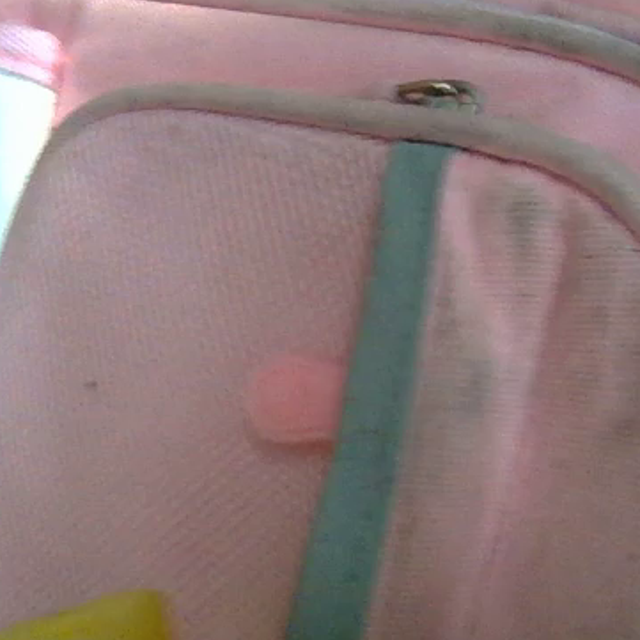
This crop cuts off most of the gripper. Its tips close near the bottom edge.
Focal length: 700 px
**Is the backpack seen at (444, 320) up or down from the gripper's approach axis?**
up

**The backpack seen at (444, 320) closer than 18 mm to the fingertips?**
no

